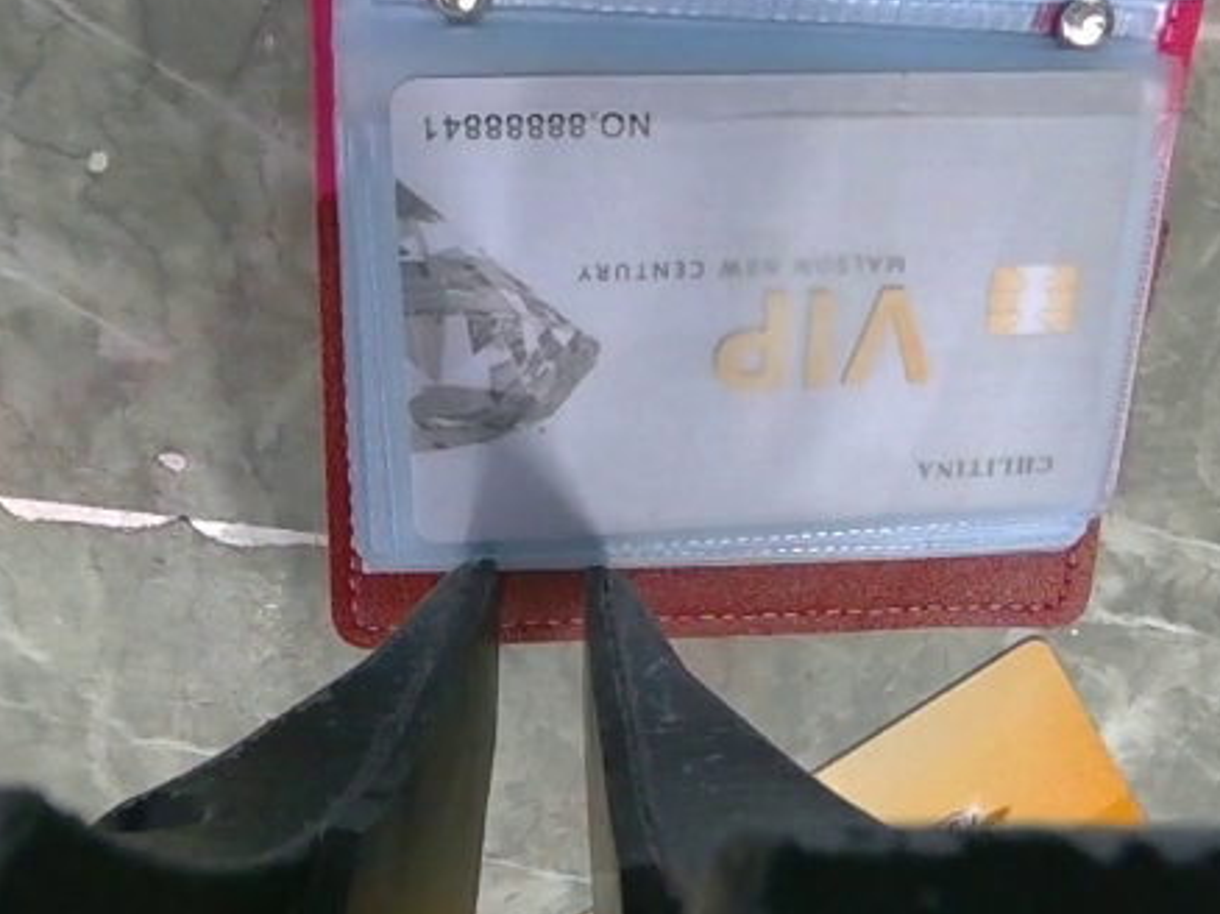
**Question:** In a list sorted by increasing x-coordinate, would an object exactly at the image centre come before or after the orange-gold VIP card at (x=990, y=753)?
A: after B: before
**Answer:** B

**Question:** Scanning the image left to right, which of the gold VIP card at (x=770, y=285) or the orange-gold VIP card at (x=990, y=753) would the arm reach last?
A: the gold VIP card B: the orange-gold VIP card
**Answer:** B

